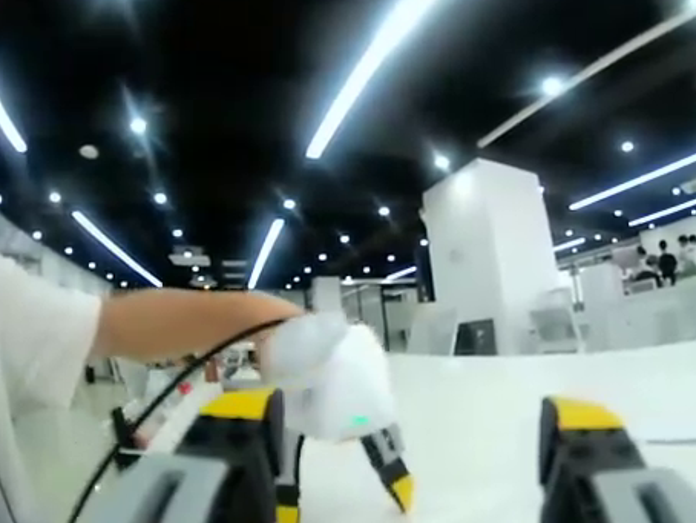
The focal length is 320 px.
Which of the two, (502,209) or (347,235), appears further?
(347,235)

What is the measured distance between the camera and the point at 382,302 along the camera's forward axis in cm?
467.5

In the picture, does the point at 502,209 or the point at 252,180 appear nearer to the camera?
the point at 502,209

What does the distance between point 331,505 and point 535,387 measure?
1.839 ft

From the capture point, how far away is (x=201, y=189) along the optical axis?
3.664 metres

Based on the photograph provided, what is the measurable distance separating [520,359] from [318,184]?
3.188 metres

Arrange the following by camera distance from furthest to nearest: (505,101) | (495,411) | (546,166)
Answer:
1. (546,166)
2. (505,101)
3. (495,411)

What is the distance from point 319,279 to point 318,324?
539.8 cm

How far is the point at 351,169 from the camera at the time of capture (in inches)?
137.46

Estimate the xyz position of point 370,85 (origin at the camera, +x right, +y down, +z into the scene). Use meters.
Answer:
(0.133, -1.425, 2.326)

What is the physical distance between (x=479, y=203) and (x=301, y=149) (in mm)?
1907

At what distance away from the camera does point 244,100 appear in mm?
2406

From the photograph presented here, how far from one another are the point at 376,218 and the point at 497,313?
2.411 metres

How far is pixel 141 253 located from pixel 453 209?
519.1cm

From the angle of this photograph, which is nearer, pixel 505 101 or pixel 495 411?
pixel 495 411

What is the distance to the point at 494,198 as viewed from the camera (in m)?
2.998

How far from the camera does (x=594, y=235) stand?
13.525 ft

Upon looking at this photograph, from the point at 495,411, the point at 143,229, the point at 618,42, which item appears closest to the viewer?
the point at 495,411

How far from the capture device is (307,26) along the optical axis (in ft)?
5.757

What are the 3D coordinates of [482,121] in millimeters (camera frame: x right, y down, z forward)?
(1261, -1360, 2703)

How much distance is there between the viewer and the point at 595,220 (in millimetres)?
4171

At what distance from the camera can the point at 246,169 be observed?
3.378 metres

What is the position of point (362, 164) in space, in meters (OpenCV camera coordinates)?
(0.142, -1.057, 3.424)
